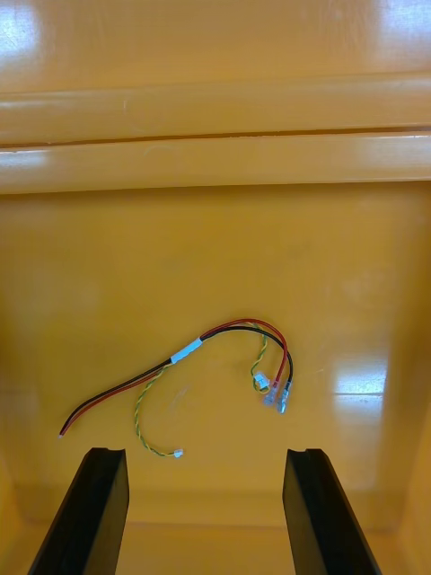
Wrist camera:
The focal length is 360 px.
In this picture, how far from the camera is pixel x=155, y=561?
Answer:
Approximately 10.7 inches
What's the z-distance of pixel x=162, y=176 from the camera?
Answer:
Approximately 4.6 inches
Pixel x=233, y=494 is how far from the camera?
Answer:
Approximately 10.6 inches
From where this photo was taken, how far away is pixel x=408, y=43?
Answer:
Approximately 6.0 inches
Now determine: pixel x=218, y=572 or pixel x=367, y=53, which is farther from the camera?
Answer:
Pixel x=218, y=572
